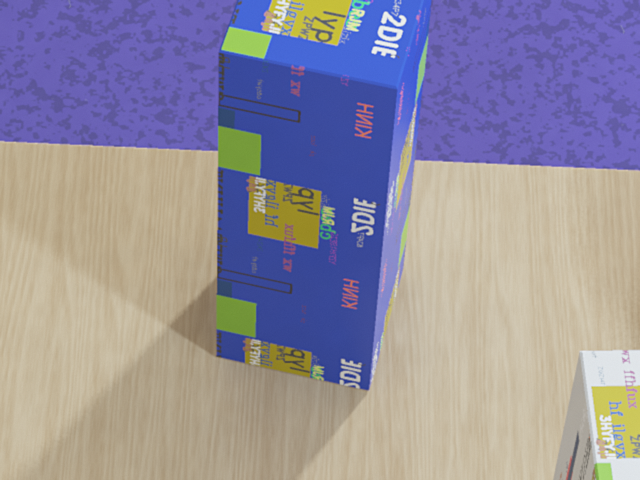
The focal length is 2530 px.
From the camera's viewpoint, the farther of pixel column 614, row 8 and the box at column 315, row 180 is pixel column 614, row 8.
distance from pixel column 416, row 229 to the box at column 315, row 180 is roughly 16.7 centimeters
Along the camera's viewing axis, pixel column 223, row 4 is 219.3 centimeters out.
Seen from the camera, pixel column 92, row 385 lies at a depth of 108.9 centimeters.
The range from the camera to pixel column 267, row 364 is 109.5 centimeters.
